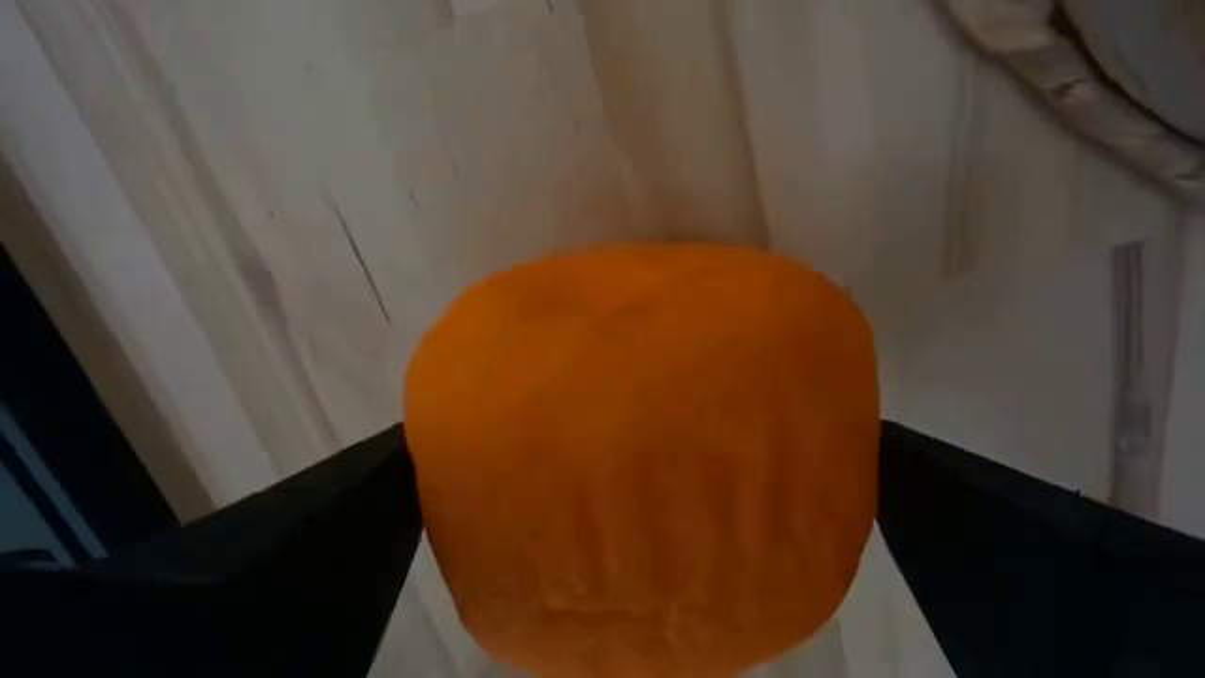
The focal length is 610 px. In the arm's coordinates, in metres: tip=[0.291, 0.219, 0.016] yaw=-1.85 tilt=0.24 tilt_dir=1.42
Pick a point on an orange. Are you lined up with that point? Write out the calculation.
Orange: pixel (641, 452)
Spot straight below the gripper: (663, 450)
Gap right in the picture ~ 0.001 m
Gap up in the picture ~ 0.015 m
Picture right, in the arm's axes = (cos(yaw), sin(yaw)) = (cos(-1.85), sin(-1.85)) = (-0.276, -0.961)
Picture up, in the arm's axes = (-sin(yaw), cos(yaw)) = (0.961, -0.276)
Move = gap right * picture right + gap up * picture up = 0.001 * (-0.276, -0.961) + 0.015 * (0.961, -0.276) = (0.014, -0.005) m
Goal = tip + move = (0.291, 0.219) + (0.014, -0.005) = (0.305, 0.214) m
Length of the move = sqrt(0.014**2 + (-0.005)**2) = 0.015 m
Lined up (within 0.02 m)? 0.015 < 0.02, so yes
